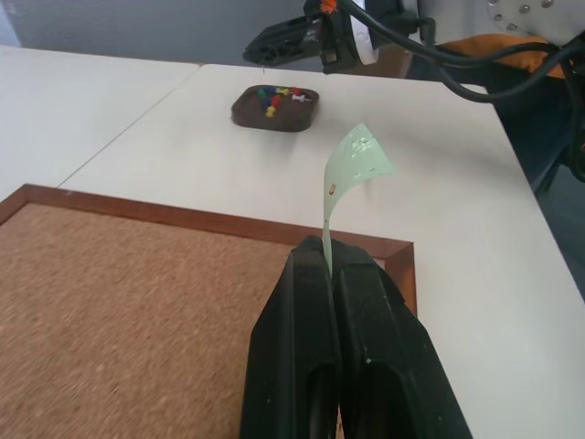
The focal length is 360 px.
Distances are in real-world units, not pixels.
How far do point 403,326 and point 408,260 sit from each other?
0.168 meters

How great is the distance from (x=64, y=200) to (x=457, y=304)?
0.282 meters

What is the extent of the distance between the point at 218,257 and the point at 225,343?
0.199 ft

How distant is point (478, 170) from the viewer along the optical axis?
33.2 centimetres

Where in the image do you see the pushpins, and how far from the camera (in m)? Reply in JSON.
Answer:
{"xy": [278, 98], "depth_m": 0.404}

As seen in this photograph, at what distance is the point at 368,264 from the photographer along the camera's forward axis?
0.075 m

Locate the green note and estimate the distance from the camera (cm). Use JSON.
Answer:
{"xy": [354, 168], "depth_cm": 9.7}

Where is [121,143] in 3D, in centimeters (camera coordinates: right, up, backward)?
(-17.1, 7.9, -35.6)

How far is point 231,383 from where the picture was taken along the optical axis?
0.165 meters

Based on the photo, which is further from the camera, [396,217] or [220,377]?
[396,217]

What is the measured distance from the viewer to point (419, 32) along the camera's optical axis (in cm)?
25.7

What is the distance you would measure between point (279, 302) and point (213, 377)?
0.121 m

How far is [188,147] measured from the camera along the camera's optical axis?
35.1 cm

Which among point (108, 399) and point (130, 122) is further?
point (130, 122)

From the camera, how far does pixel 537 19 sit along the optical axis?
9.25 inches

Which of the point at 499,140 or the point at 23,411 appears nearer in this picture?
the point at 23,411

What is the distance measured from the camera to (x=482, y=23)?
248 millimetres

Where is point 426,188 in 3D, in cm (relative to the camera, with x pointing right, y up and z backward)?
(11.4, 2.8, -30.7)

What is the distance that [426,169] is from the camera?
1.080 ft
